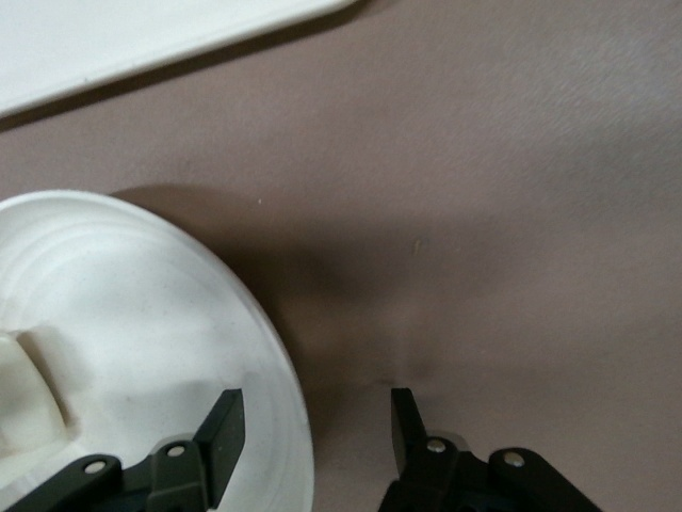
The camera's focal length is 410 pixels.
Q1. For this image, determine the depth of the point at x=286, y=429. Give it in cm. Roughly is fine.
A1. 16 centimeters

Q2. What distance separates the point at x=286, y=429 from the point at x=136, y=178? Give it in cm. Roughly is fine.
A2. 12 centimeters

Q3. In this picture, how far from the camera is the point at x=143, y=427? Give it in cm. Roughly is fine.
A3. 20 centimeters

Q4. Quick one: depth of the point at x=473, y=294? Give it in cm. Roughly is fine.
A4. 15 centimeters

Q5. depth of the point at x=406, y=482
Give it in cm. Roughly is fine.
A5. 9 centimeters

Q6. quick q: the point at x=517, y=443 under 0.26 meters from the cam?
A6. yes

